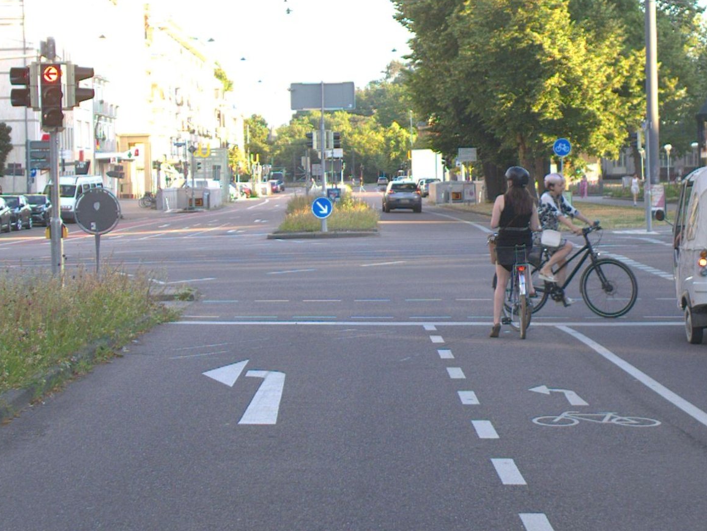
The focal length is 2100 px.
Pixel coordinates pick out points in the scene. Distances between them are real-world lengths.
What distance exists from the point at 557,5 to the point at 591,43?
2114 millimetres

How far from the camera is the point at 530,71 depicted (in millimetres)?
79564

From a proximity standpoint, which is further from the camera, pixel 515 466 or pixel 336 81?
pixel 336 81

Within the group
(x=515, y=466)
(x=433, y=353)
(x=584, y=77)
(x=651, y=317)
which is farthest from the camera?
(x=584, y=77)

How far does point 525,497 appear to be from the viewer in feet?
34.2

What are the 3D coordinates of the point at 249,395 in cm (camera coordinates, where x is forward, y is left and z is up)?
(1520, 76, -94)

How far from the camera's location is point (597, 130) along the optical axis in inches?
3048

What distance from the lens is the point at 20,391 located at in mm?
14154

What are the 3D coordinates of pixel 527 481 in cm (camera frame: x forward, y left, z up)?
(1099, -91, -112)

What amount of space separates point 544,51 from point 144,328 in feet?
201

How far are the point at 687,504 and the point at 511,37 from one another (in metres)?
69.0

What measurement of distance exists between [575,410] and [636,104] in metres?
65.5

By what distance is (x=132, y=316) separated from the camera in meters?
20.4

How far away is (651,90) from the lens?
79931 mm

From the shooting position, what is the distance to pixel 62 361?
1580 centimetres

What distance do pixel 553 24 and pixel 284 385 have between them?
63.6 metres

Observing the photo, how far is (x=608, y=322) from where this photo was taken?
23835 mm

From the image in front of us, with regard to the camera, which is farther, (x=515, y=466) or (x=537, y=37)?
(x=537, y=37)

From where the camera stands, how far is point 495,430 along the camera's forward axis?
43.2 ft

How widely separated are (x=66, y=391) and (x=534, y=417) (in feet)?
11.6

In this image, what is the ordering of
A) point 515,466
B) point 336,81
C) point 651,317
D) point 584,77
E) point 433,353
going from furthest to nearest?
1. point 584,77
2. point 336,81
3. point 651,317
4. point 433,353
5. point 515,466

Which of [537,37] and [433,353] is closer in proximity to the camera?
[433,353]

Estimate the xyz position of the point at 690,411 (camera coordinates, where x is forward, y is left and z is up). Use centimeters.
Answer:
(1447, -231, -100)
